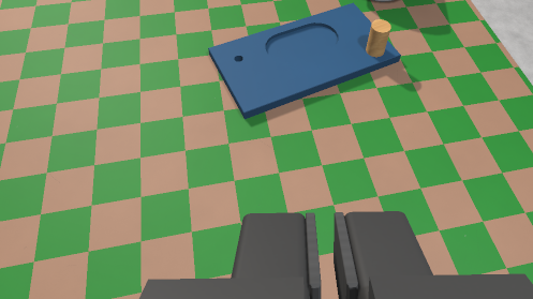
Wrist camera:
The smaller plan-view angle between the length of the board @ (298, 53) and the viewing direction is 67°.
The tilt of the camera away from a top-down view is 33°.
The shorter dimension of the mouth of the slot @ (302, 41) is 42 mm.
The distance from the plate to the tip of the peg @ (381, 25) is 31 mm.
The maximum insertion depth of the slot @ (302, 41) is 4 mm.
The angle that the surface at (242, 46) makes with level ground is 0°.
